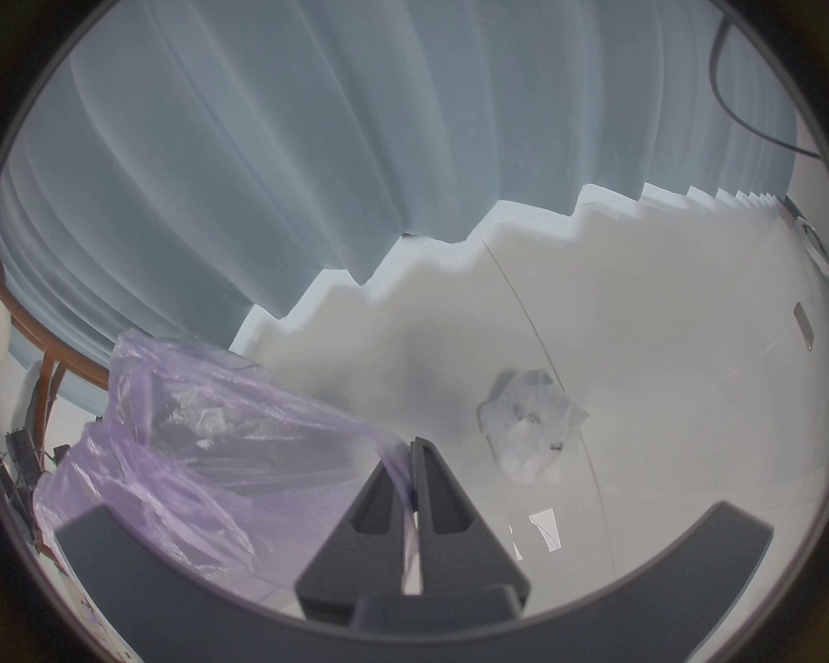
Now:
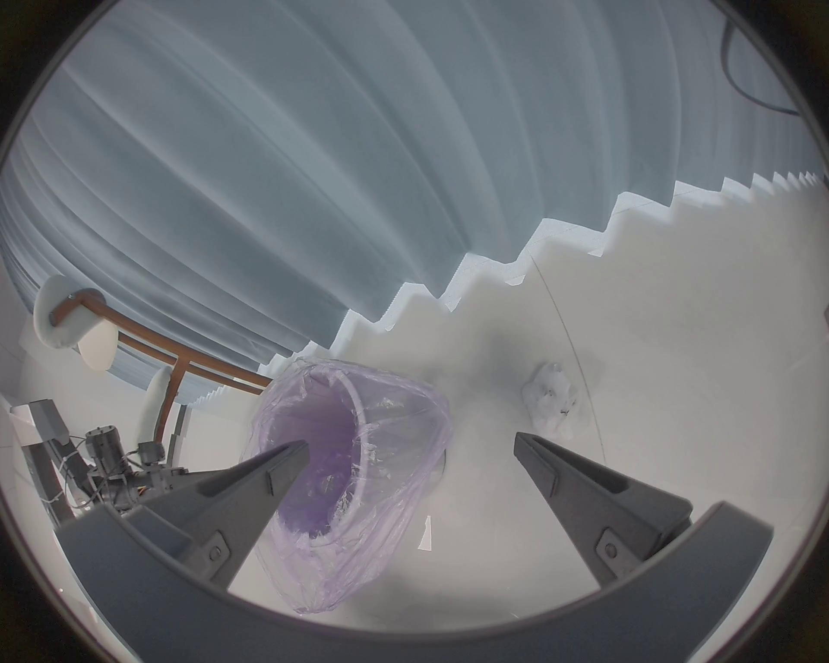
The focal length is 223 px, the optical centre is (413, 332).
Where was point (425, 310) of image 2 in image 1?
[347, 304]
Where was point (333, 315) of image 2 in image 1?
[233, 311]
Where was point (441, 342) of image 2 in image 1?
[363, 346]
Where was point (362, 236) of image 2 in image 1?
[269, 200]
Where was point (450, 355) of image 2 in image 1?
[374, 362]
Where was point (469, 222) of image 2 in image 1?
[409, 189]
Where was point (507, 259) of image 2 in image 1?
[455, 238]
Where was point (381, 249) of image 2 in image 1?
[295, 221]
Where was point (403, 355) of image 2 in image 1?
[313, 363]
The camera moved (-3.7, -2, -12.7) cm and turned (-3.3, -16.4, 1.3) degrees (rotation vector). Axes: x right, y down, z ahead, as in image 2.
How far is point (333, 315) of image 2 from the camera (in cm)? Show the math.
Match in image 1: (233, 311)
Lens distortion: too large to triangulate
Depth ≈ 64.9 cm
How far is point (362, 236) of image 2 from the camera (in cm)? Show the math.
Match in image 1: (269, 200)
Lens distortion: too large to triangulate
Depth ≈ 47.2 cm
